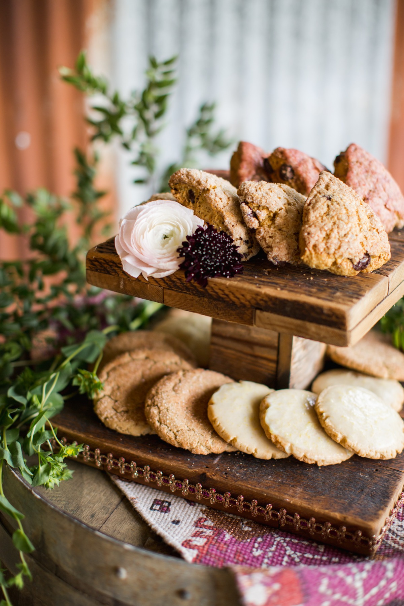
If I drew a straight line from the wooden pedestal post at 265,356 to the dark purple scabiosa flower at 209,256, how long would it be in centimeters? Format: JSON Answer: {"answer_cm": 13.3}
Which is closer to the camera if you compare the wooden pedestal post at 265,356 and the dark purple scabiosa flower at 209,256? Format: JSON Answer: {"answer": "dark purple scabiosa flower"}
What's the distance from my viewpoint to the spot at pixel 254,229 in centimeters? Format: JSON Answer: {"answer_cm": 53.7}
